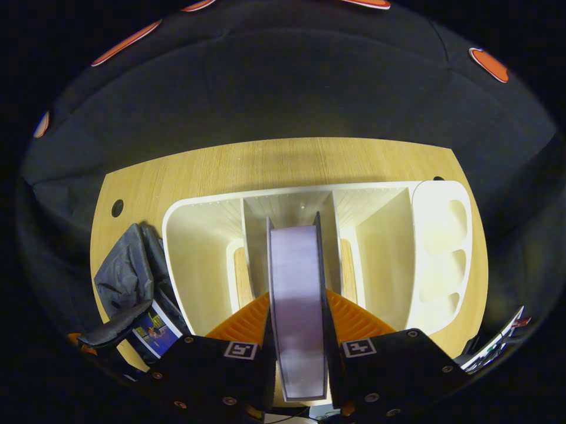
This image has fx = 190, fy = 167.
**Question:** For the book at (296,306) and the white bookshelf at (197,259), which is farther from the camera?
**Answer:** white bookshelf

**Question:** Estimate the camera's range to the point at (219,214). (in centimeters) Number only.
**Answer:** 19.9

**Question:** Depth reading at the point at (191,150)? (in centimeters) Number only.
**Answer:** 41.0

